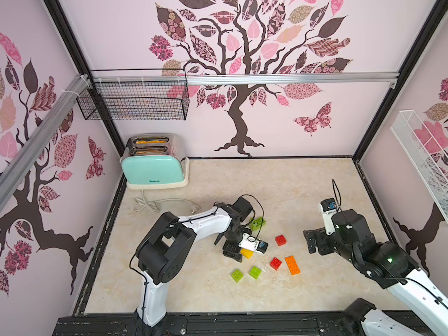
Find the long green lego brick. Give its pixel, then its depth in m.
(256, 225), 0.956 m
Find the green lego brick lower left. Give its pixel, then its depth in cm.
(237, 275), 85.3 cm
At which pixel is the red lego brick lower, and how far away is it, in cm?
(275, 263), 87.2 cm
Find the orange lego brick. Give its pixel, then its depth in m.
(294, 268), 0.874 m
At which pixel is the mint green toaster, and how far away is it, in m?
(147, 158), 1.006 m
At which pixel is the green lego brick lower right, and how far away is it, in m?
(254, 272), 0.856 m
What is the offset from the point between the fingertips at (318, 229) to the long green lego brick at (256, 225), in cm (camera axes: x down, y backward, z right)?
2.5, -19.8, -17.2
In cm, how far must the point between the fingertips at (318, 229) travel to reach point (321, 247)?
10.7
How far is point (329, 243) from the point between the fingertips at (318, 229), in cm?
11.5
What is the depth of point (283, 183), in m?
1.133
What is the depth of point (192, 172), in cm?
119.3
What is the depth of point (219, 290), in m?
0.837
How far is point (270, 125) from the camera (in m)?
1.147
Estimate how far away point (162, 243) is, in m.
0.540
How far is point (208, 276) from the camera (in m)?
0.867
